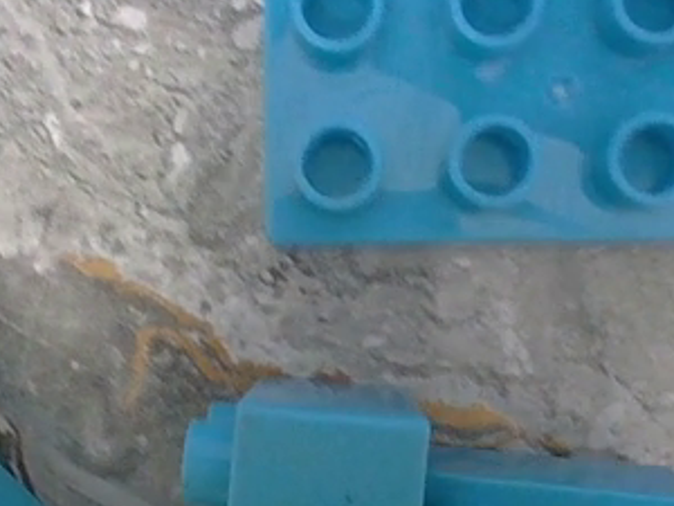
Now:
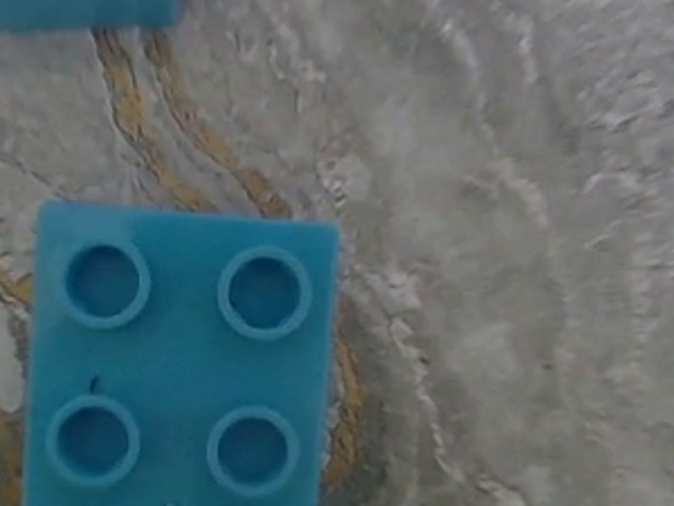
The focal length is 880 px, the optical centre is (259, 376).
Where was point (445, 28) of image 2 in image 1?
out of view
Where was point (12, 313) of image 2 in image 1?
hidden
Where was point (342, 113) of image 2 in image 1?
out of view
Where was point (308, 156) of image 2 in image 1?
out of view
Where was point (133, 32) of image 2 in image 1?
out of view
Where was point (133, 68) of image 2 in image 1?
out of view
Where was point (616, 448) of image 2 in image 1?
out of view
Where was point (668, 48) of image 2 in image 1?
out of view
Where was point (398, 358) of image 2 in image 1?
out of view
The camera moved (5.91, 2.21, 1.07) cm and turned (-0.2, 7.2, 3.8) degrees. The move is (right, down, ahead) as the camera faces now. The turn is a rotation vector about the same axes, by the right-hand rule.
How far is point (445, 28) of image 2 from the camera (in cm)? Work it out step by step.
In image 1: out of view, so can't triangulate
Depth by eye ≈ 10.9 cm
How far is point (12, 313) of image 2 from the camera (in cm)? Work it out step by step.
In image 1: hidden, so can't triangulate
Depth by eye ≈ 10.9 cm
